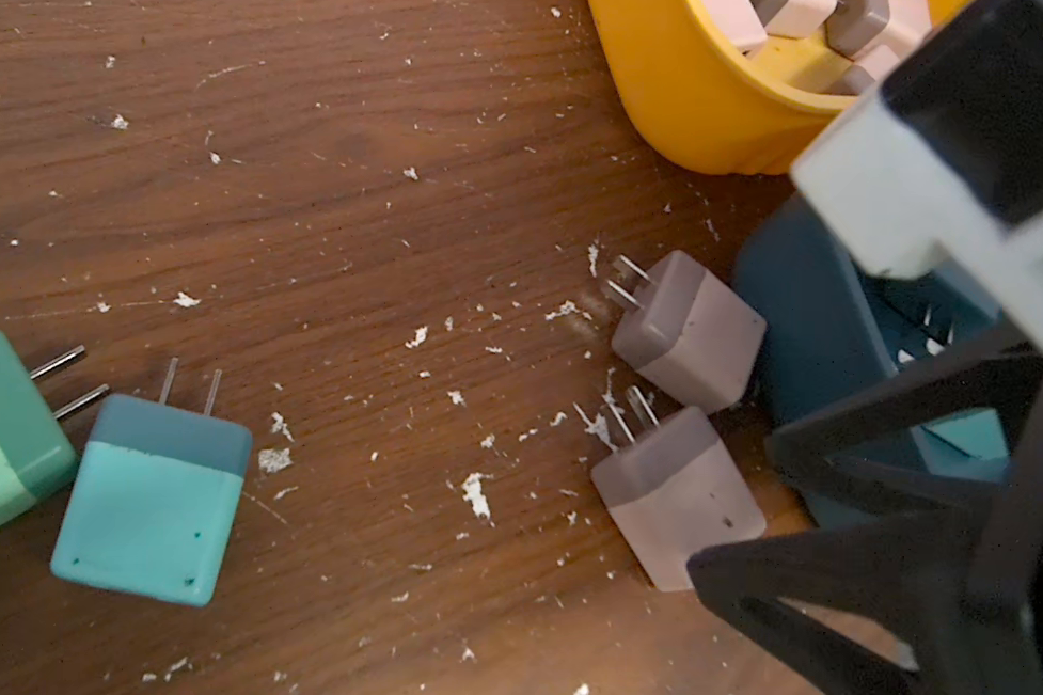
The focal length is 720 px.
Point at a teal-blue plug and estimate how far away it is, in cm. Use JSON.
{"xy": [153, 498], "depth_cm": 18.9}
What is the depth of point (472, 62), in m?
0.310
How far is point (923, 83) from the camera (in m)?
0.115
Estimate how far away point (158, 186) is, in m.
0.246
